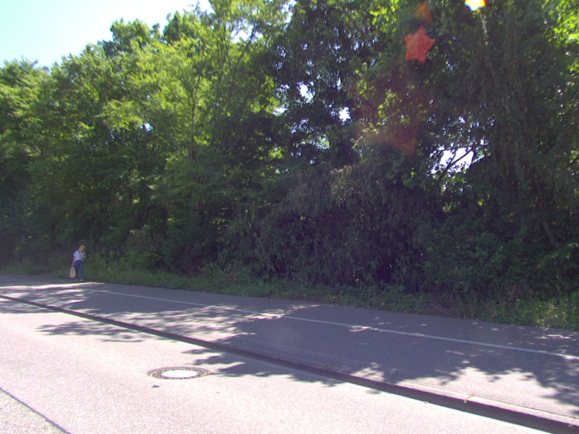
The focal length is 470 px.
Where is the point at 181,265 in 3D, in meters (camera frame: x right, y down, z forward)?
(-4.15, 1.87, 18.69)

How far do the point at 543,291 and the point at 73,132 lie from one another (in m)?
21.4

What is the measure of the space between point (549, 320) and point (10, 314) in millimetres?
12303

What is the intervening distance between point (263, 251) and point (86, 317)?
548 centimetres

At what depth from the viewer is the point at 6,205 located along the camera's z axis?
3265 cm

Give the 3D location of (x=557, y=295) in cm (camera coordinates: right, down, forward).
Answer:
(551, 156, 914)

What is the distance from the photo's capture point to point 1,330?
30.9ft

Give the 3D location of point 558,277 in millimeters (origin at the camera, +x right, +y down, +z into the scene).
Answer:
(5556, 1211, 9205)

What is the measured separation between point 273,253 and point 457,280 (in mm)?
8188

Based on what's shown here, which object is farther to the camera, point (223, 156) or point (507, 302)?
point (223, 156)

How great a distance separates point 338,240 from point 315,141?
10.9 m

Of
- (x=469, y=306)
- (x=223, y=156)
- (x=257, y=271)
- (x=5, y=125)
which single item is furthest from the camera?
(x=5, y=125)

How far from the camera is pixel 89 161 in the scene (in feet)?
87.7

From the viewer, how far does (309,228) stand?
1475 centimetres

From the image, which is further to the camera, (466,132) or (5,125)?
(5,125)

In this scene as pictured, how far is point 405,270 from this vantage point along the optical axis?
1217 cm

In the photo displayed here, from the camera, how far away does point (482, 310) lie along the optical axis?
958cm

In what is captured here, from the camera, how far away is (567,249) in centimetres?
1004

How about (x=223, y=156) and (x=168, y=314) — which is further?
(x=223, y=156)

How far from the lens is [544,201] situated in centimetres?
1003

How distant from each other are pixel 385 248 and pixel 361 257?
0.89 m

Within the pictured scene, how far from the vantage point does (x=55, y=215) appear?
2726cm

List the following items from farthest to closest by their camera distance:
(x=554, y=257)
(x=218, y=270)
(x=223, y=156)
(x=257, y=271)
1. (x=223, y=156)
2. (x=218, y=270)
3. (x=257, y=271)
4. (x=554, y=257)
